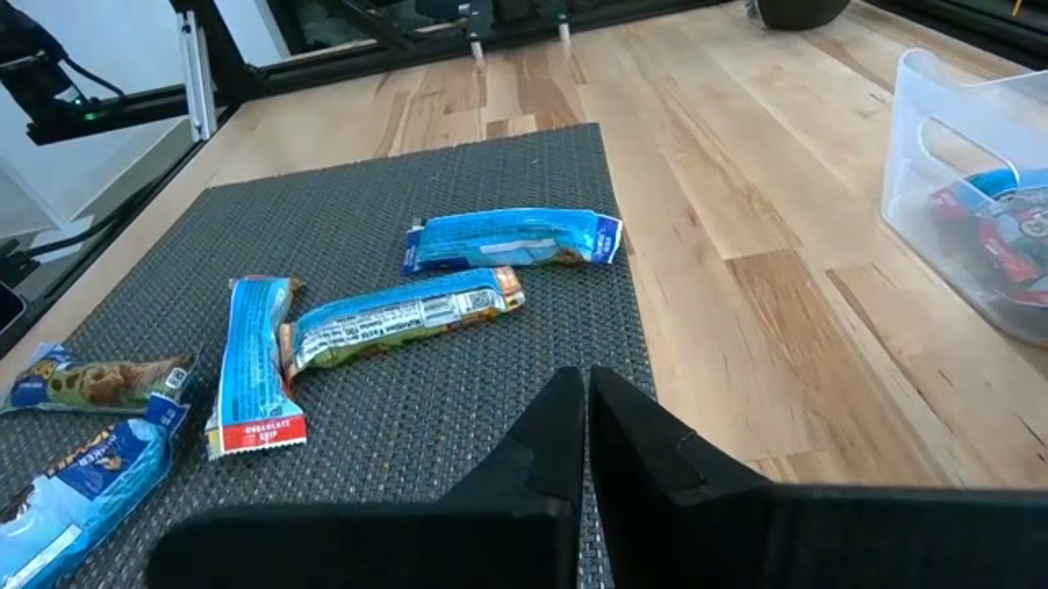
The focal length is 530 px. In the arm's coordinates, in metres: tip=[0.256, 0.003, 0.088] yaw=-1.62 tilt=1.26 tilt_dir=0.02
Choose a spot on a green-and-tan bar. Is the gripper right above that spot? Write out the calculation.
Green-and-tan bar: pixel (402, 319)
Spot straight below the gripper: below the image
Gap right in the image ≈ -0.094 m
Gap up in the image ≈ 0.129 m
Image right, in the arm's axes = (cos(yaw), sin(yaw)) = (cos(-1.62), sin(-1.62)) = (-0.049, -0.999)
Image up, in the arm's axes = (-sin(yaw), cos(yaw)) = (0.999, -0.049)
Move = gap right × image right + gap up × image up = -0.094 × (-0.049, -0.999) + 0.129 × (0.999, -0.049) = (0.133, 0.088) m
Target = tip + move = (0.256, 0.003) + (0.133, 0.088) = (0.389, 0.091) m
Distance to move = √(0.133² + 0.088²) = 0.159 m
Lined up (within 0.02 m)? 0.159 ≥ 0.02, so no
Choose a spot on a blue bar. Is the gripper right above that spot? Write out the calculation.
Blue bar: pixel (511, 239)
Spot straight below the gripper: below the image
Gap right in the image ≈ -0.039 m
Gap up in the image ≈ 0.179 m
Image right, in the arm's axes = (cos(yaw), sin(yaw)) = (cos(-1.62), sin(-1.62)) = (-0.049, -0.999)
Image up, in the arm's axes = (-sin(yaw), cos(yaw)) = (0.999, -0.049)
Move = gap right × image right + gap up × image up = -0.039 × (-0.049, -0.999) + 0.179 × (0.999, -0.049) = (0.181, 0.030) m
Target = tip + move = (0.256, 0.003) + (0.181, 0.030) = (0.437, 0.033) m
Distance to move = √(0.181² + 0.030²) = 0.183 m
Lined up (within 0.02 m)? 0.183 ≥ 0.02, so no
